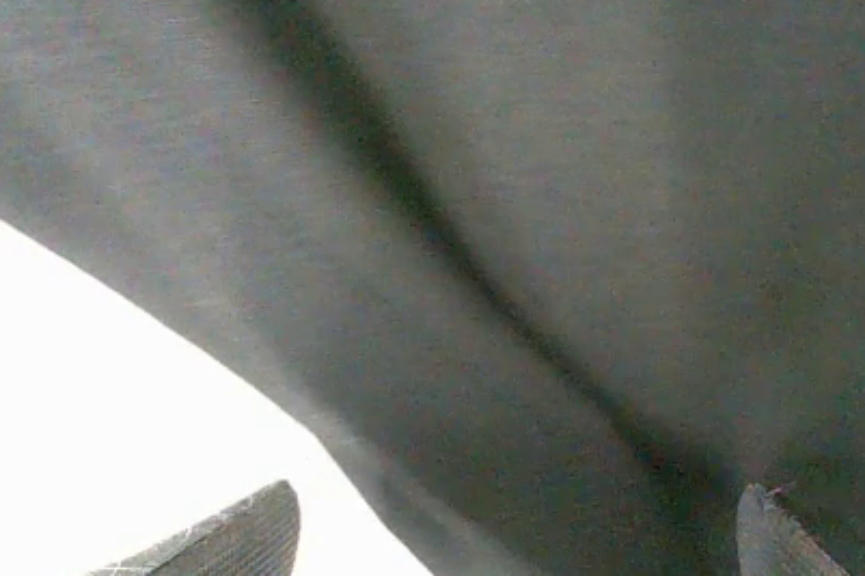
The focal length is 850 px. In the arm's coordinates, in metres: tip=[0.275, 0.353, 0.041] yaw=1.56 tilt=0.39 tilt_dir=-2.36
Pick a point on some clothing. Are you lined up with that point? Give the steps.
Clothing: pixel (706, 201)
Where the gripper would land: (536, 456)
Offset right in the picture ≈ 0.025 m
Offset up in the picture ≈ 0.051 m
Picture right, in the arm's axes = (cos(yaw), sin(yaw)) = (cos(1.56), sin(1.56)) = (0.011, 1.000)
Picture up, in the arm's axes = (-sin(yaw), cos(yaw)) = (-1.000, 0.011)
Move = offset right * picture right + offset up * picture up = 0.025 * (0.011, 1.000) + 0.051 * (-1.000, 0.011) = (-0.051, 0.026) m
Goal = tip + move = (0.275, 0.353) + (-0.051, 0.026) = (0.224, 0.379) m
Distance to move = sqrt((-0.051)^2 + 0.026^2) = 0.057 m
Lined up (within 0.02 m)? 0.057 >= 0.02, so no
